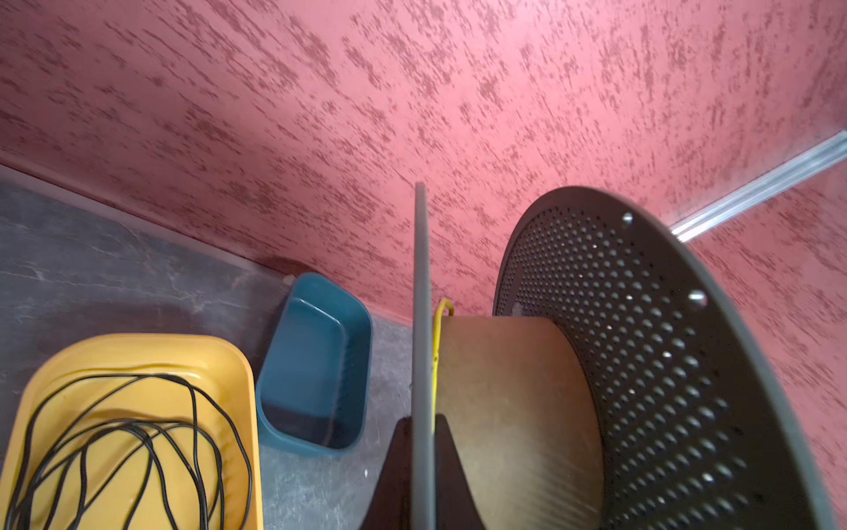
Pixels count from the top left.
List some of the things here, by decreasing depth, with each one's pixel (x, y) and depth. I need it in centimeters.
1. teal plastic bin: [312, 385], 46.7 cm
2. yellow plastic bin: [214, 365], 34.9 cm

